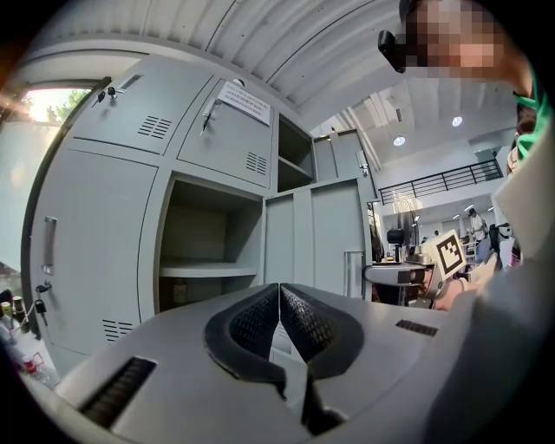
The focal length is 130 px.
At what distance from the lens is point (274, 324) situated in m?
0.091

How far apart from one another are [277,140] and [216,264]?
515 mm

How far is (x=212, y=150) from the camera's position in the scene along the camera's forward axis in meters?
0.292

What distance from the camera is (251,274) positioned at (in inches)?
14.54

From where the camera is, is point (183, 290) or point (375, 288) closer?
point (375, 288)

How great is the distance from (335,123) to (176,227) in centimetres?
466.8

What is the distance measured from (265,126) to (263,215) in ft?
1.146

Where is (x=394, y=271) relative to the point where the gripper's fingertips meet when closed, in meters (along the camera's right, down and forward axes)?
(0.174, 0.027, 0.047)

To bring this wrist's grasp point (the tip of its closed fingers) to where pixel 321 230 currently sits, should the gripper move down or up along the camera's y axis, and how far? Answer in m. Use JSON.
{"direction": "up", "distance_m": 0.033}

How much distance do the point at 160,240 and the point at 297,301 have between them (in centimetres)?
27.8

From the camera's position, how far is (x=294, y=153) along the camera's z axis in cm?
76.0

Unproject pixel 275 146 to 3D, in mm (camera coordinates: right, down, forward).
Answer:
(-8, -272, 445)

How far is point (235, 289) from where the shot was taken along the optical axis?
1.530 feet

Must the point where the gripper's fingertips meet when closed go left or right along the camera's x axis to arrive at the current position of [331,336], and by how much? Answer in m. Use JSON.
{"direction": "right", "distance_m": 0.018}

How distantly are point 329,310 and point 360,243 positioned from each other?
0.208 m

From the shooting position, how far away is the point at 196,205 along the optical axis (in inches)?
19.93

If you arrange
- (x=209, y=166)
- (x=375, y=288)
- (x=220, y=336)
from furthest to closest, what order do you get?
(x=209, y=166), (x=375, y=288), (x=220, y=336)

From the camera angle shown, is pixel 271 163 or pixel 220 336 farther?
pixel 271 163

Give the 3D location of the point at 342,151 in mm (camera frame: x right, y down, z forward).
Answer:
(325, -346, 569)

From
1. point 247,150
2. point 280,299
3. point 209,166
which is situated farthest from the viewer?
point 247,150

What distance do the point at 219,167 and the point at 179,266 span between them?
0.903 ft

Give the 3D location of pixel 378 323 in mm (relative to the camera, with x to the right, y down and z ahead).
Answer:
(44, 45, 40)

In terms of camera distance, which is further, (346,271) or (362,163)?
(362,163)

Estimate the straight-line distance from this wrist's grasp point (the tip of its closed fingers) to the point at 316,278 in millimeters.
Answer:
179

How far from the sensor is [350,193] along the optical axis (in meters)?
0.248

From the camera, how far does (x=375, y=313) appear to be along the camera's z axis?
1.87 inches

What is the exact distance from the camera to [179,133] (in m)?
0.238
